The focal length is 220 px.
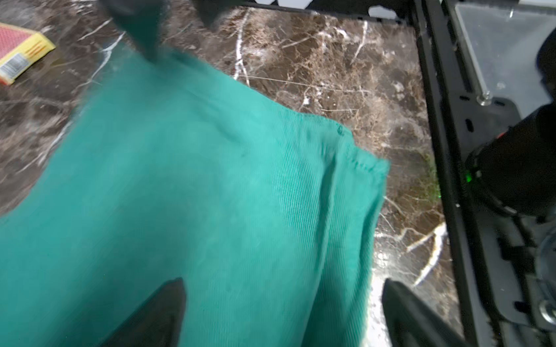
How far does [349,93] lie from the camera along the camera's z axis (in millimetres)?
245

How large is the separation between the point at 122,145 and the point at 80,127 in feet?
0.17

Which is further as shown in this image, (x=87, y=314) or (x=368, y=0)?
(x=368, y=0)

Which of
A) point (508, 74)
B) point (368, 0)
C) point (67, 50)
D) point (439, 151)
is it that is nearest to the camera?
point (439, 151)

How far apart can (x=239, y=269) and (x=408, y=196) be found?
14.9cm

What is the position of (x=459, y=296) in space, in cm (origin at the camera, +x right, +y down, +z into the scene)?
(13.0, 8.3, 15.4)

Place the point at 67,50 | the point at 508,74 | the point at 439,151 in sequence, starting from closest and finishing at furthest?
1. the point at 439,151
2. the point at 508,74
3. the point at 67,50

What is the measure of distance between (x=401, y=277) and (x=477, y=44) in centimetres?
31.0

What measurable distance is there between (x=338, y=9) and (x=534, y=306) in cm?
41.1

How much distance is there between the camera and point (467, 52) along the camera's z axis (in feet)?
0.87

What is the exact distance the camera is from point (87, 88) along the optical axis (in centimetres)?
25.5

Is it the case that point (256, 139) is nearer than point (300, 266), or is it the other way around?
point (300, 266)

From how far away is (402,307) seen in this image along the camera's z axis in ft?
0.26

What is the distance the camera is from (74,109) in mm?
241

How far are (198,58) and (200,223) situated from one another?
0.20m

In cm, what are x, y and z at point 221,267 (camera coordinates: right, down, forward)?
(-3.9, 6.1, 15.8)

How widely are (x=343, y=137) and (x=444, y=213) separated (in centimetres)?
10.4

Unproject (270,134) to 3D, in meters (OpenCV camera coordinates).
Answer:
(-0.007, -0.034, 0.208)

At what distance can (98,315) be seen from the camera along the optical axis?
15.1 cm

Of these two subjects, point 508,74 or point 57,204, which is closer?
point 57,204

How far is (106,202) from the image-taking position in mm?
180

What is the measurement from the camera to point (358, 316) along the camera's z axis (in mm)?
148

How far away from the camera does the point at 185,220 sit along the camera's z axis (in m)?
0.17
